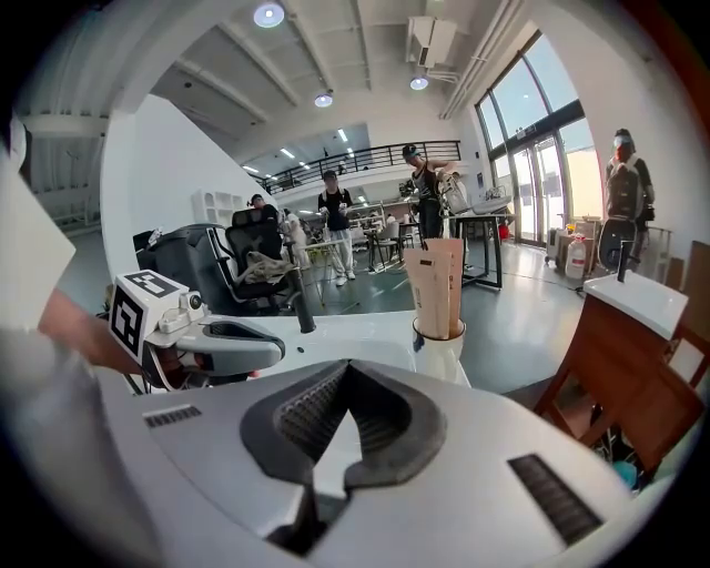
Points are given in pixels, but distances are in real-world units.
| the point at <204, 257> ↔ the point at <269, 240> distance | 0.64 metres |
| the point at <384, 314> to the point at <356, 297> dist | 1.40 metres |
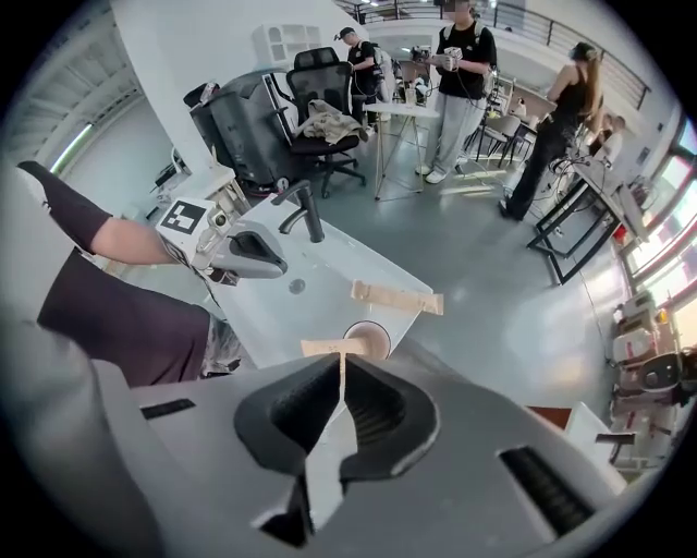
| the point at <471, 158> ↔ the point at <254, 332> distance | 2.89 metres |
| the point at <459, 204> to the point at <237, 239> dist | 1.63 metres |
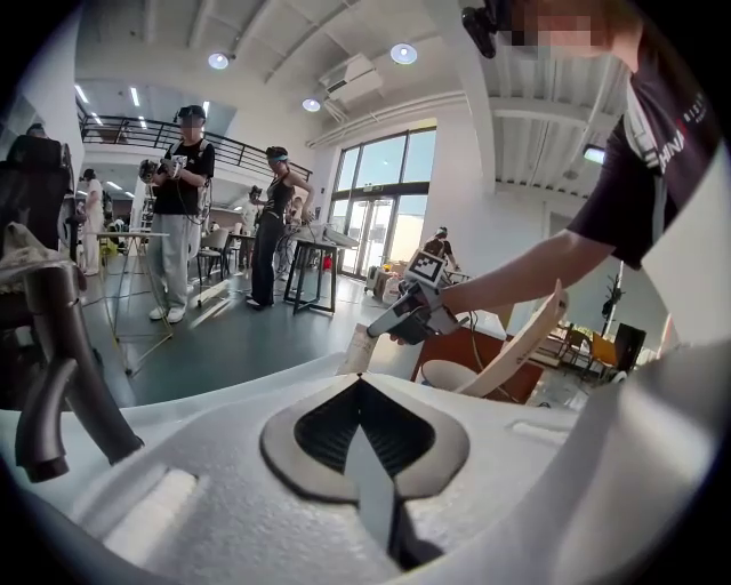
| the point at <457, 261> ↔ the point at <513, 229> distance | 1.20 metres |
| the point at <234, 233> to the point at <243, 335> dist | 2.26 metres |
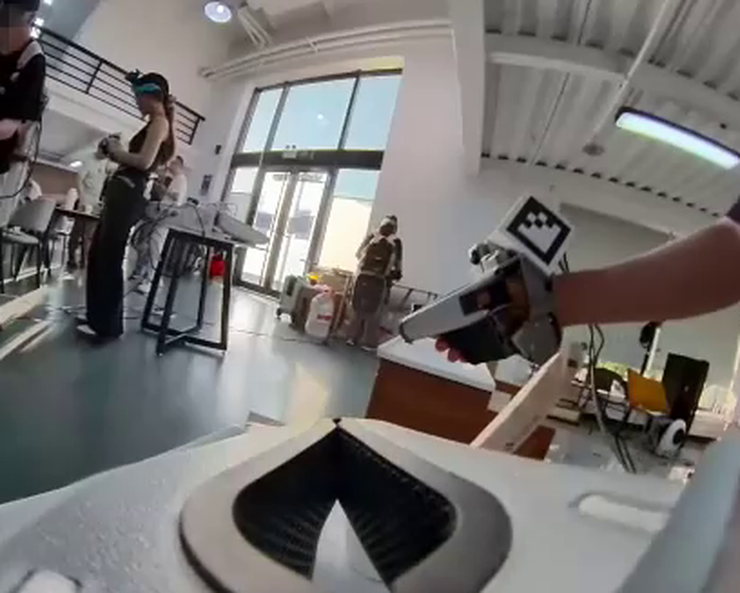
| the point at <427, 127> ↔ the point at <334, 321> distance | 2.94 metres |
| the point at <164, 216> to the point at <336, 145> dist | 3.80 metres |
